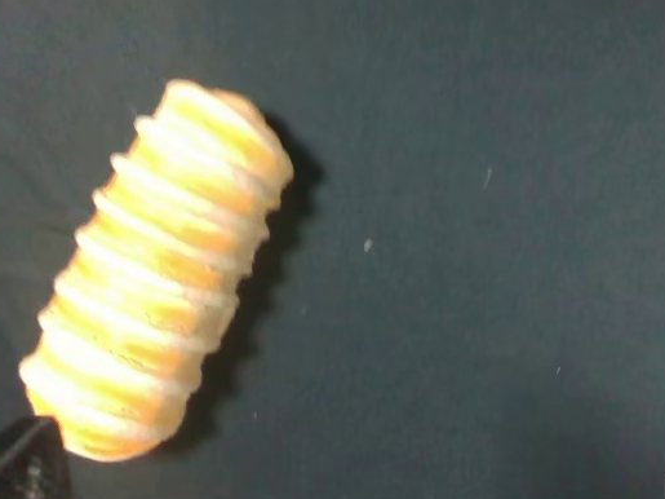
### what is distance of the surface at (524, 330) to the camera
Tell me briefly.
295 mm or so.

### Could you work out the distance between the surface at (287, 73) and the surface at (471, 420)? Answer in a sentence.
It's about 149 mm.

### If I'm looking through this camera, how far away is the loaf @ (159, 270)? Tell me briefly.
Depth: 279 mm.

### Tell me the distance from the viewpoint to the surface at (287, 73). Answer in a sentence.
I'd say 294 mm.

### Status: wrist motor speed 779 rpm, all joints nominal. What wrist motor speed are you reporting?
My wrist motor speed is 779 rpm.

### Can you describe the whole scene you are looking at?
I see a golden, ridged roll that looks like bread or pastry, resting at an angle on the left side of a dark surface. The rest of the surface is bare apart from a few tiny pale specks. A bit of something dark, probably my gripper, shows at the bottom left corner.

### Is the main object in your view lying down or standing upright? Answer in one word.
Lying

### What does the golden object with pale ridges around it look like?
A spiral bread or pastry roll

